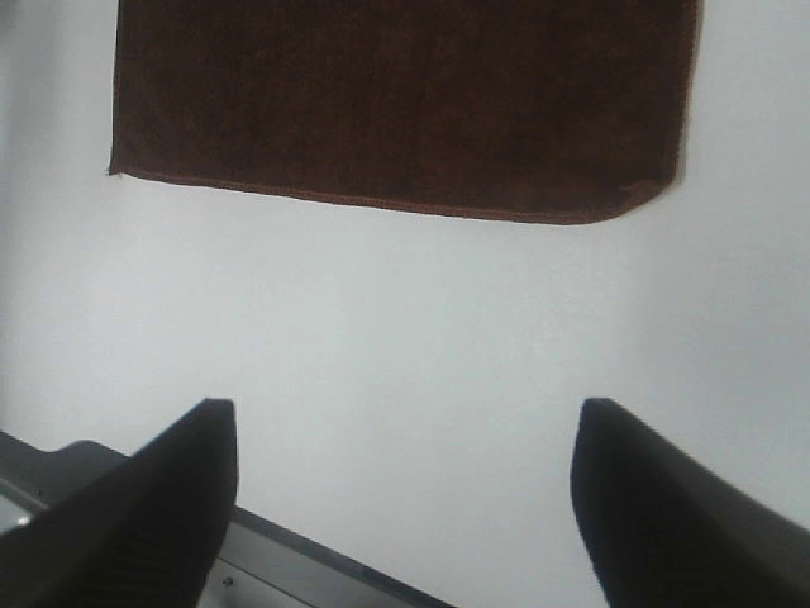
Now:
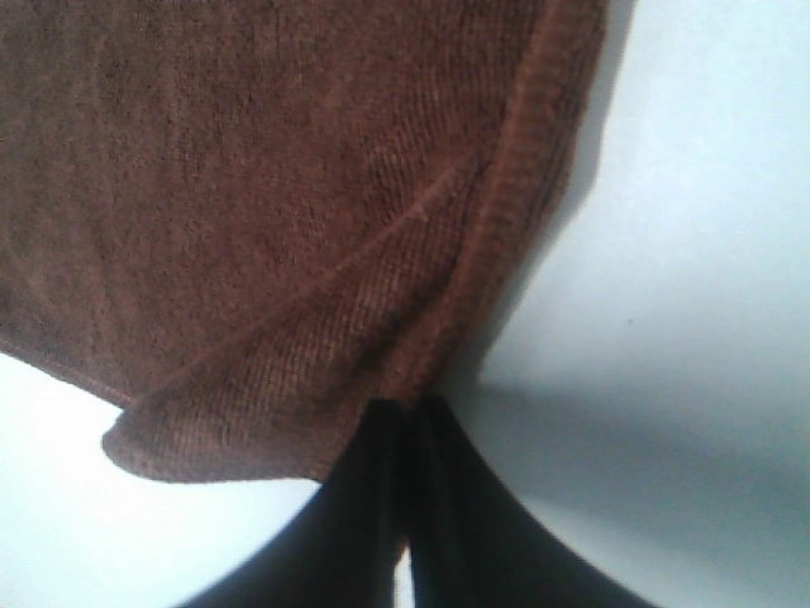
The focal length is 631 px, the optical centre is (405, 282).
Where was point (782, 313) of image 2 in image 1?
[743, 61]
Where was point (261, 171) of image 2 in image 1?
[485, 39]
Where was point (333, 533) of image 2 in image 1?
on the gripper
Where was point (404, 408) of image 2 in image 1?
on the gripper
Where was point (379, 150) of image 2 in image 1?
[563, 16]
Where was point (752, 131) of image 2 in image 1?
out of view
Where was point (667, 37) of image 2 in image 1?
out of view
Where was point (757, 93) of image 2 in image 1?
out of view
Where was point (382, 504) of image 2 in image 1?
on the gripper
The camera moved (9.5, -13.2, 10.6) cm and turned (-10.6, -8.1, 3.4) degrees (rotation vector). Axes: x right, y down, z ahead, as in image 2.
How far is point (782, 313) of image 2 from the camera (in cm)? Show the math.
In image 1: (743, 61)
Lens distortion: small
Corrected for the turn = (743, 61) rotated by (10.6, 8.1, -3.4) degrees = (889, -139)
Parallax in y = -139 - 313 = -452 px
Pixels from centre = -139 - 282 = -421 px
Depth = (focal length * move down - pixels from centre * move ahead) / parallax = (631 * (-13.2) - (-421) * 10.6) / (-452) = (-8329.2 - (-4462.6)) / (-452) = -3866.6 / (-452) = 8.6 cm
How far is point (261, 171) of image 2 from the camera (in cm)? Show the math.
In image 1: (485, 39)
Lens distortion: small
Corrected for the turn = (485, 39) rotated by (10.6, 8.1, -3.4) degrees = (570, -125)
Parallax in x = 570 - 261 = 309 px
Pixels from centre = 570 - 405 = 165 px
Depth = (focal length * move right - pixels from centre * move ahead) / parallax = (631 * 9.5 - 165 * 10.6) / 309 = (5994.5 - 1749) / 309 = 4245.5 / 309 = 13.7 cm
